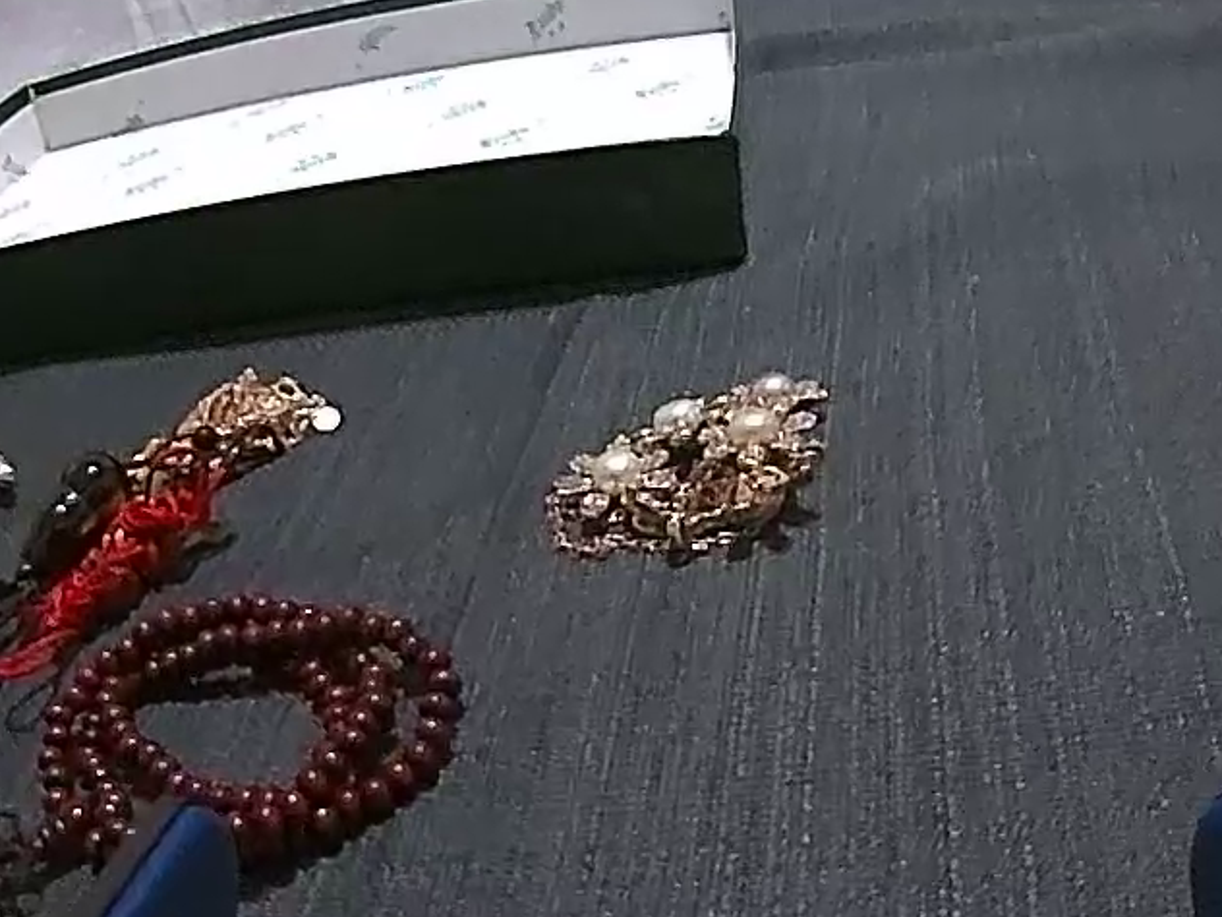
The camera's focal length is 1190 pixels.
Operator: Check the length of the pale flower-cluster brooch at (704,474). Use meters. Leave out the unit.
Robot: 0.053
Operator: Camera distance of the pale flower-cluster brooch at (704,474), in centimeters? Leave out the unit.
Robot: 22.0
